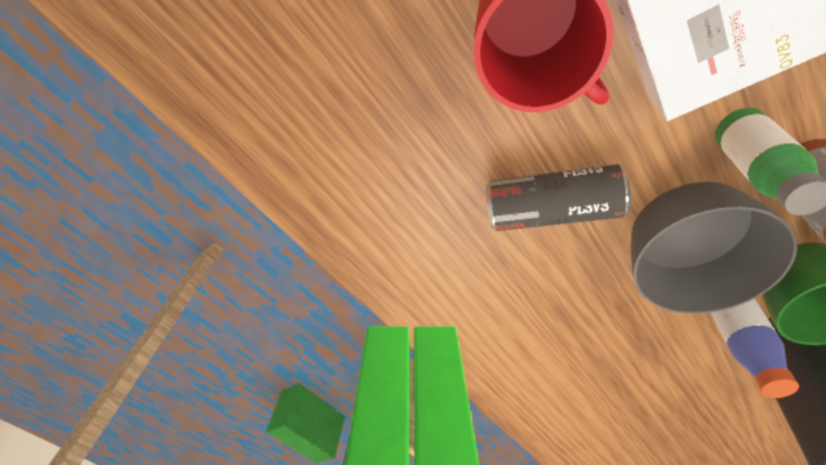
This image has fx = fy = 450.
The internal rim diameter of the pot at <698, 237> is 14 cm.
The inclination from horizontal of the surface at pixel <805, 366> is 88 degrees.
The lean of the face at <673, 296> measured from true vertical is 10 degrees.
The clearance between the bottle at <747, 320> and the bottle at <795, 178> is 16 cm.
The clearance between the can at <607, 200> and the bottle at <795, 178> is 8 cm.
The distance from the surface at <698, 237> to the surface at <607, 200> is 15 cm.
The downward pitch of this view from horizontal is 50 degrees.
